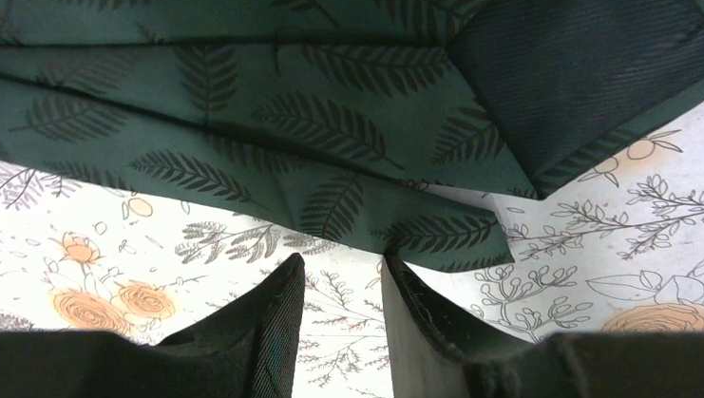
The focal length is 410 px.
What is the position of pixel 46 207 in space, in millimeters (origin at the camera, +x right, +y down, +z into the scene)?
(-121, 3, 159)

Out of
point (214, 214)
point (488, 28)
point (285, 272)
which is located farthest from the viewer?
point (214, 214)

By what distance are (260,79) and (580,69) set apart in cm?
8.0

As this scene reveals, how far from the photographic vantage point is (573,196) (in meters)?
0.127

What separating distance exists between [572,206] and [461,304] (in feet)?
0.197

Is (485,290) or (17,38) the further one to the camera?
(485,290)

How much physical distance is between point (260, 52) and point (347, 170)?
4.2 cm

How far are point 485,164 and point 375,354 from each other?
12.2 centimetres

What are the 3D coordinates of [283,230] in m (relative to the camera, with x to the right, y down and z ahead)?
(-0.025, 0.012, 0.151)

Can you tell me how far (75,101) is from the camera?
11.7 cm

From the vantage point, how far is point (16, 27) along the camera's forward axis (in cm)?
10.8

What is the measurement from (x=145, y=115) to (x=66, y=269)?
112 mm

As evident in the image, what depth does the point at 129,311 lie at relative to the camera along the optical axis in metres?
0.201

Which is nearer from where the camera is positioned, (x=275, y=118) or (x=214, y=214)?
(x=275, y=118)

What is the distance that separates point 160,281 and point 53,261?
0.050 m

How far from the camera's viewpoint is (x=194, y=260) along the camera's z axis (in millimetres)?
169

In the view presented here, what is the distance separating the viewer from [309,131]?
116 millimetres

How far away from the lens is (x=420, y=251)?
0.143m

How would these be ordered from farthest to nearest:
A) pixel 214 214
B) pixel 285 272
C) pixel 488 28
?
pixel 214 214
pixel 285 272
pixel 488 28

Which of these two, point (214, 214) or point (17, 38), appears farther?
point (214, 214)

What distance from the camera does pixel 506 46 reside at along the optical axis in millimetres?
99

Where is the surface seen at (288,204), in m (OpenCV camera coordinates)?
(-0.021, 0.002, 0.135)

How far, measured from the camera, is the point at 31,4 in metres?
0.103
